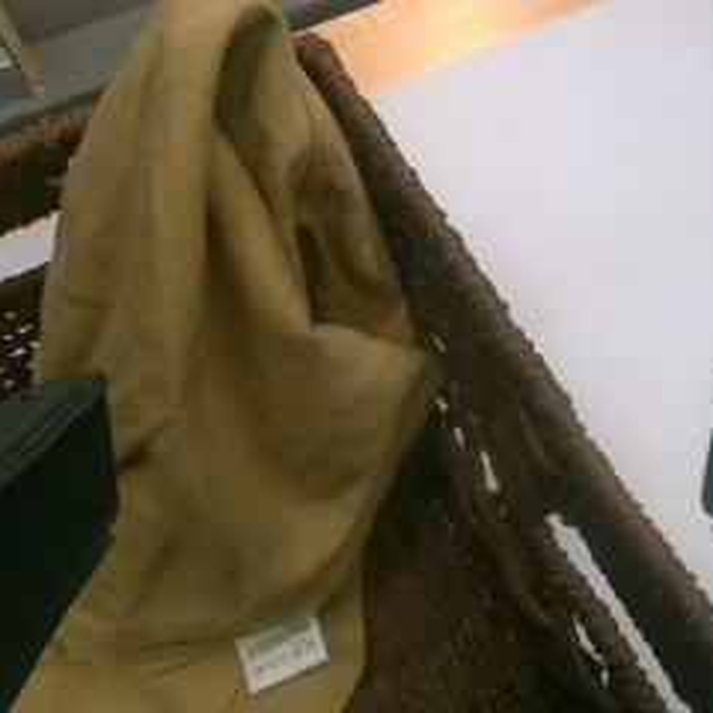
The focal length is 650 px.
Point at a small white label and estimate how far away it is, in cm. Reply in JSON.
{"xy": [280, 655], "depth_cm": 19.4}
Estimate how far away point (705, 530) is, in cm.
23.7
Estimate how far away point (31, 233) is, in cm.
32.6
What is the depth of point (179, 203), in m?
0.12
